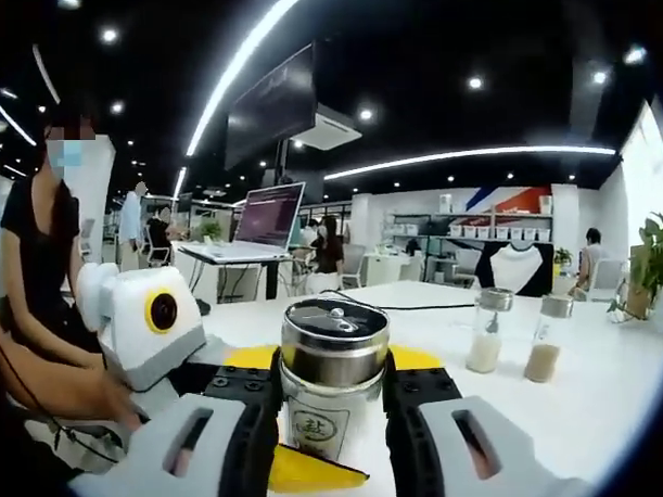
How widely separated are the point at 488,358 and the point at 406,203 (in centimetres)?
589.6

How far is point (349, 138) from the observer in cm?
318.7

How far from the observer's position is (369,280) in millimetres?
3613

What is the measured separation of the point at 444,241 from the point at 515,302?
4.81m

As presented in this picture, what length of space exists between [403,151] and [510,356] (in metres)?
4.60

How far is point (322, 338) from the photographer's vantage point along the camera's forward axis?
0.255 ft

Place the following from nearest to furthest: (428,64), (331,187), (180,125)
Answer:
(428,64)
(180,125)
(331,187)

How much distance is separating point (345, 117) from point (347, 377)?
3.37 meters

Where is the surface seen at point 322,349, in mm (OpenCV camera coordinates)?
(-3, 37, 78)

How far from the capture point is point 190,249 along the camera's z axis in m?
0.68

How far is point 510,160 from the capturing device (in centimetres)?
345.7

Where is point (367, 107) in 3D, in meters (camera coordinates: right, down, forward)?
(0.523, -2.060, 2.881)

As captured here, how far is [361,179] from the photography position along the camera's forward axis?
5.70 metres

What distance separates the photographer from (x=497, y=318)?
0.789 feet

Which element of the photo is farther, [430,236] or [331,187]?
[331,187]

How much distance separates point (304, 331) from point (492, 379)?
1.027 feet

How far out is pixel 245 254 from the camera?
2.077ft

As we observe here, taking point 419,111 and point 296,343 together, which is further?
point 419,111

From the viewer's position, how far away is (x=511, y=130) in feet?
8.19

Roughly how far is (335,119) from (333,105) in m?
0.36

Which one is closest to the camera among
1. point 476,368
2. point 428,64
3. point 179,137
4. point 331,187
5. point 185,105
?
point 476,368

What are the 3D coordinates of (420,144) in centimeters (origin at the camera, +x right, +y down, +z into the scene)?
(168.6, -196.2, 379.8)

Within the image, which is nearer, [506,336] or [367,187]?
[506,336]
